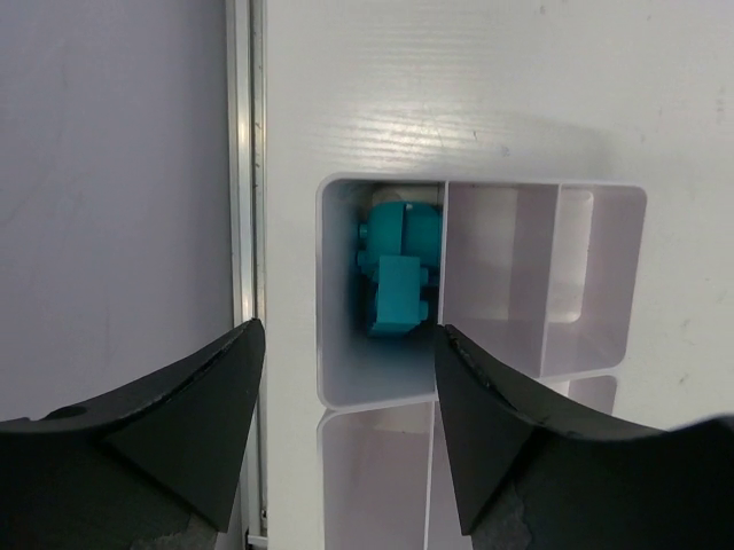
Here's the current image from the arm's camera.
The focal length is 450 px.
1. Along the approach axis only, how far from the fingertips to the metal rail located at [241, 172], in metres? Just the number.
0.186
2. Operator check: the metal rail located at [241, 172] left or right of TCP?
left
